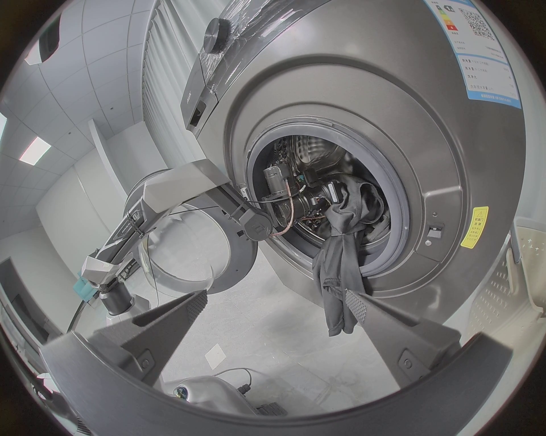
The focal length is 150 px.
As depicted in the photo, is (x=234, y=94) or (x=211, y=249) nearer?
(x=234, y=94)

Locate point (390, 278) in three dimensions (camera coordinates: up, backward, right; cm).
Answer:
(-10.4, -20.2, 20.0)

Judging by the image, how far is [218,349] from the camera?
0.50 metres

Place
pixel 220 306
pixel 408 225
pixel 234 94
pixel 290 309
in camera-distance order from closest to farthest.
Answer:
pixel 408 225
pixel 234 94
pixel 290 309
pixel 220 306

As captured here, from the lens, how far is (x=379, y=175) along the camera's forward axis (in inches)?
5.30

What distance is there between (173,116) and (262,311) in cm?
217.0

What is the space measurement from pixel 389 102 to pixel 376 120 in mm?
22

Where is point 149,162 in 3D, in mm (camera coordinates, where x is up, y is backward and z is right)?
(1214, -2497, -2690)

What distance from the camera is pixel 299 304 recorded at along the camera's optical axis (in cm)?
57.8

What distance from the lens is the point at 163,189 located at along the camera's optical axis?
212 mm

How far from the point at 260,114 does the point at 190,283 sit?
53.6 cm

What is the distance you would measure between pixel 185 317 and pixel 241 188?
348 mm

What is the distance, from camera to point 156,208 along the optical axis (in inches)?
8.59

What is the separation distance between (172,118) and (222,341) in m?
2.27

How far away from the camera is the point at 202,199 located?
0.35m

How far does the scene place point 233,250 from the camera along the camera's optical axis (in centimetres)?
42.3

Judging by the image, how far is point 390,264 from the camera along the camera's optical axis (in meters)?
0.18

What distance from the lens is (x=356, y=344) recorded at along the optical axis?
1.150 feet

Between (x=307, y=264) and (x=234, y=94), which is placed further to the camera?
(x=307, y=264)

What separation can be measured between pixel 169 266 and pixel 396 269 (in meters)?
0.60

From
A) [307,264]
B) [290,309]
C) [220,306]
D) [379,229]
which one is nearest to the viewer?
[379,229]

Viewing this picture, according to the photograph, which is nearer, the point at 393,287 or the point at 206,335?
the point at 393,287

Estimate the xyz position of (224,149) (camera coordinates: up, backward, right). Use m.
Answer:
(0.152, -0.301, -0.108)
